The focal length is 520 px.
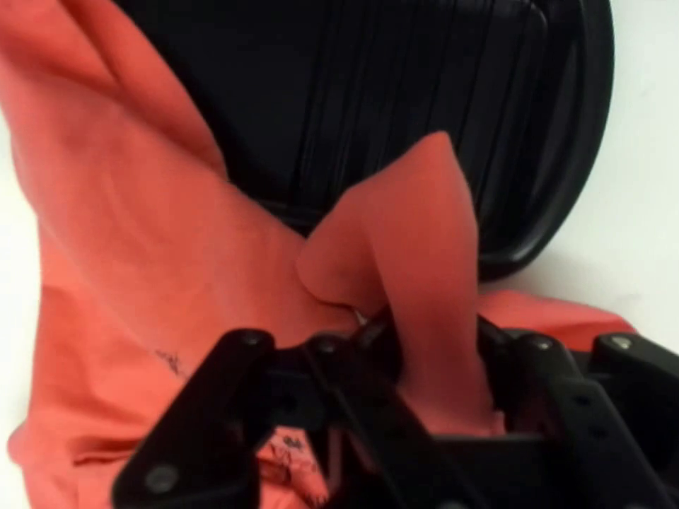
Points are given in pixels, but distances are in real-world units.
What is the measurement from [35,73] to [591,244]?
274 millimetres

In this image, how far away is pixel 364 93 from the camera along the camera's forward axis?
256 millimetres

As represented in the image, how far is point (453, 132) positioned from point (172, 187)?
0.451 feet

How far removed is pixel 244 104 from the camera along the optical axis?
257 mm

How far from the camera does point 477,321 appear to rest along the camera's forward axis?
0.457 feet

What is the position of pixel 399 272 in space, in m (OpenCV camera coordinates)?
(0.016, 0.005, 0.143)

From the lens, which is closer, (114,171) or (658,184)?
(114,171)

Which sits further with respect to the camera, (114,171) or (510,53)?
(510,53)

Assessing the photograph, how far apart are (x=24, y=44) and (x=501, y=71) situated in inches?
8.53

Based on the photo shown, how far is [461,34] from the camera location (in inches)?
9.92

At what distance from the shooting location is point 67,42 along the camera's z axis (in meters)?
0.223

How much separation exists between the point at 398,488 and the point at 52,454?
0.845 ft

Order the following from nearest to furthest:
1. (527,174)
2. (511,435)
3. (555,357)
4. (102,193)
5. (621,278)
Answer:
(511,435)
(555,357)
(102,193)
(527,174)
(621,278)

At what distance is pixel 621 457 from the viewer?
0.268 ft

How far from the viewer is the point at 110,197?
20.0 centimetres

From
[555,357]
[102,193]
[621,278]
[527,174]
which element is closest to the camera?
[555,357]

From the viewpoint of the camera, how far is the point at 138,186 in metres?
0.202

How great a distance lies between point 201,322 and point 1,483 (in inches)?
7.97

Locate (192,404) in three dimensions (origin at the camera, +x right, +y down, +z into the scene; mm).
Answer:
(-29, 30, 101)

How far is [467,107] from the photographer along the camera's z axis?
25.7 cm

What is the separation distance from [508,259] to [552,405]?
0.163m

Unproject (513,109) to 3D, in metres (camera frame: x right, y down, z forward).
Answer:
(0.084, -0.070, 0.257)

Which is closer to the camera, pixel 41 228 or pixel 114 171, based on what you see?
pixel 114 171
